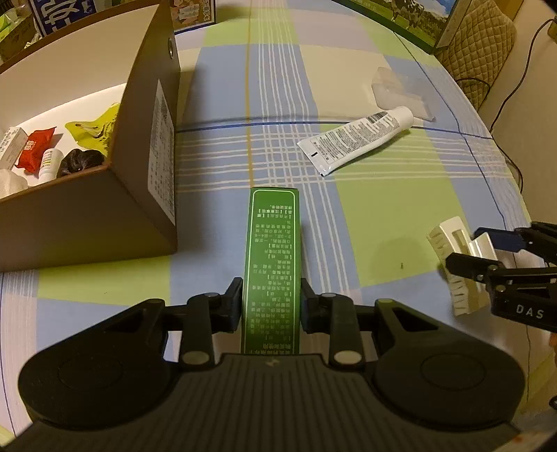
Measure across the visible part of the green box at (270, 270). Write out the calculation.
True span ≈ 3.0 cm
Edge pixels: (245, 270), (300, 271)
Span in the image = √((300 - 245)² + (271 - 270)²) = 55 px
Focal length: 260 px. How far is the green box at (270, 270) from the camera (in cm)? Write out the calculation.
Depth = focal length · true span / span in the image = 260 · 3.0 / 55 = 14.2 cm
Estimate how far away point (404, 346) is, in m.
0.058
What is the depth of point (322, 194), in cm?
22.3
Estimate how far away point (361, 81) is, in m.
0.297
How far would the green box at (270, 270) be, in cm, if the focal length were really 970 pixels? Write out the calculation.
Depth = focal length · true span / span in the image = 970 · 3.0 / 55 = 52.9 cm
